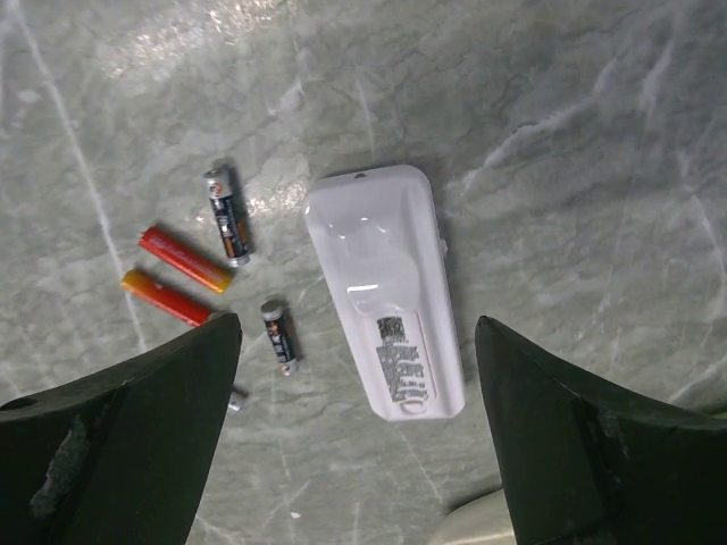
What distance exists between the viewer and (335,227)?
17.1 centimetres

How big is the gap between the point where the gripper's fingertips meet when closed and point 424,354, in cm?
5.7

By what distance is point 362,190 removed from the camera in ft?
0.542

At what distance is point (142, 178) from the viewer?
7.40 inches

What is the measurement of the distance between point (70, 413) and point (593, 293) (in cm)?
19.0

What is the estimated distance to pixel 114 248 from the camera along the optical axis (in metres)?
0.212

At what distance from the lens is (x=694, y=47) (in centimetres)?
13.7

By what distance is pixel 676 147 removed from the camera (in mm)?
154

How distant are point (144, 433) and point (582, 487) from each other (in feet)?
0.265

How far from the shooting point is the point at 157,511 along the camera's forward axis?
9.3 centimetres

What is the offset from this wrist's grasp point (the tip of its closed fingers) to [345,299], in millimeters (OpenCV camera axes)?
(-5, -7, 34)

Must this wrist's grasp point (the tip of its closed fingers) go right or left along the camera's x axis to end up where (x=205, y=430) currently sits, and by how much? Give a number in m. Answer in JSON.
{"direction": "left", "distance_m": 0.039}

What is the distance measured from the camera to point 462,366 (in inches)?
8.94

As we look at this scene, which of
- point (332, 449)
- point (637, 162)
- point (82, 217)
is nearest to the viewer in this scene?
point (637, 162)

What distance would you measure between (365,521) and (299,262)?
0.234m

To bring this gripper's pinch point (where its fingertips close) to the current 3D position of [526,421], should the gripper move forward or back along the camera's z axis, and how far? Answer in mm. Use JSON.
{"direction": "back", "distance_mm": 51}

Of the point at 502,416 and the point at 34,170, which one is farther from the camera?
the point at 34,170

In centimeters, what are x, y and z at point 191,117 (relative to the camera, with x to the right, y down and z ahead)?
(-6.9, -5.8, 17.0)

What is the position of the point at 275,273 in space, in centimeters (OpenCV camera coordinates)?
(-4.5, 0.1, 20.8)

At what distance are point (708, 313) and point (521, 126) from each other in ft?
0.397

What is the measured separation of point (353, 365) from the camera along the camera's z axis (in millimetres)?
237

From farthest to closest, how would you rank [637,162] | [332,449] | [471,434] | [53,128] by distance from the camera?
[332,449] → [471,434] → [53,128] → [637,162]

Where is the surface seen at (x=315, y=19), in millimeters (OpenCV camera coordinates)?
(-19, -82, 146)

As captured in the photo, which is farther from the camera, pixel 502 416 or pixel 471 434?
pixel 471 434

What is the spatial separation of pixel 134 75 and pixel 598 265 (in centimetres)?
19.6

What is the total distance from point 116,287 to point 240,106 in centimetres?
12.4
